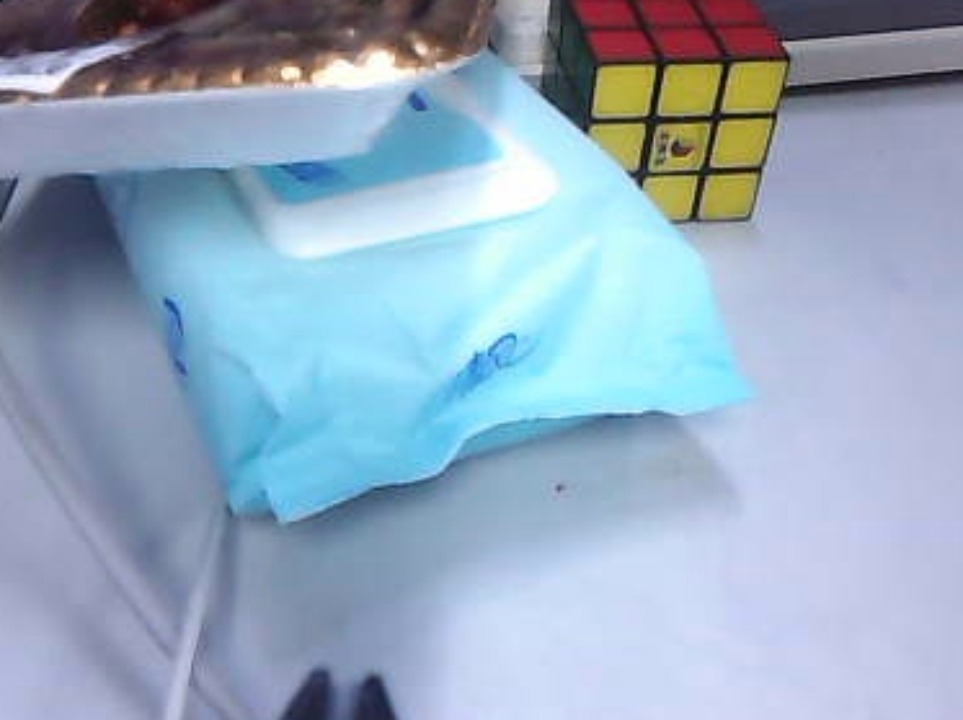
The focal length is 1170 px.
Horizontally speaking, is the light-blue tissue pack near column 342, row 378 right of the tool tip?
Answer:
Nope.
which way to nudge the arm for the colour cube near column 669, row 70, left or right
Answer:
right
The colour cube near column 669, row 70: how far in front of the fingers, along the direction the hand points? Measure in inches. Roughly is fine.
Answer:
About 9 inches along the axis.
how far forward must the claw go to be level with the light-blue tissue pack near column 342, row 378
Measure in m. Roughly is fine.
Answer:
Looks like 0.13 meters.
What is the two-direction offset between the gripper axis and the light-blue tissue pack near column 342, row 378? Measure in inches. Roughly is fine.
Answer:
Move 1 inch to the left and 3 inches down.
